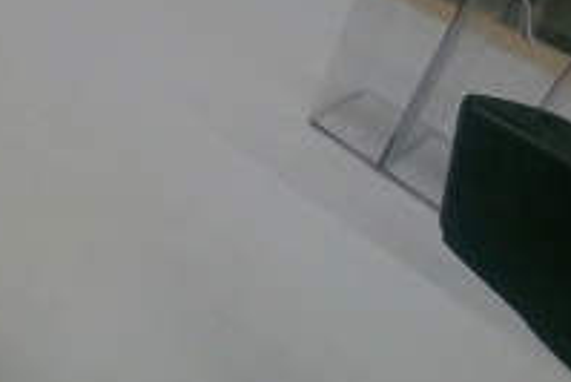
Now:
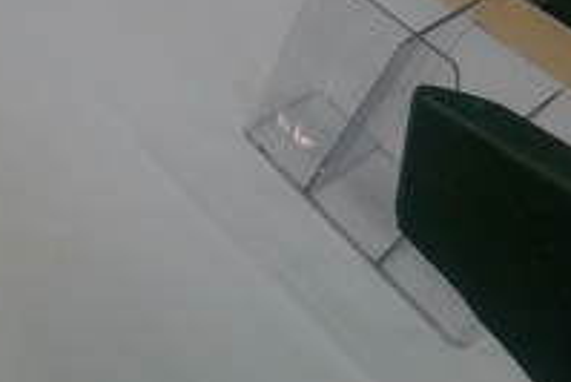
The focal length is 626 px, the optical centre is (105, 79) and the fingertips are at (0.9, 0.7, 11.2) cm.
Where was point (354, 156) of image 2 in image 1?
[416, 137]
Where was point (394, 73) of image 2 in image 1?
[449, 46]
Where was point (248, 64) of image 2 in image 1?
[297, 71]
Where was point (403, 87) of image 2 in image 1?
[462, 56]
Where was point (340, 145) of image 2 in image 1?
[400, 129]
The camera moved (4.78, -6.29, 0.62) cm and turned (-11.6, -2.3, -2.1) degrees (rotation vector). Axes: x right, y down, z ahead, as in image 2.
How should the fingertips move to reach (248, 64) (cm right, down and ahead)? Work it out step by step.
In image 1: (297, 71)
Lens distortion: small
Corrected for the turn = (297, 71) rotated by (11.6, 2.3, 2.1) degrees = (332, -51)
Disparity in y = -51 − 64 = -115 px
Pixels from centre = -51 − 79 = -130 px
Depth = (focal length × move down − pixels from centre × move ahead) ÷ disparity = (626 × (-6.29) − (-130) × 0.62) ÷ (-115) = (-3937.54 − (-80.6)) ÷ (-115) = -3856.94 ÷ (-115) = 33.5 cm
Right of the camera = (x − centre x) × depth ÷ focal length = (248 − 105) × 33.5 ÷ 626 = 7.7 cm
Down from the camera = (y − centre y) × depth ÷ focal length = (64 − 79) × 33.5 ÷ 626 = -0.8 cm
From the fingertips = (right, down, depth) − fingertips = (7.7, -0.8, 33.5) − (0.9, 0.7, 11.2) = (6.8, -1.5, 22.3) cm
Between the fingers? no
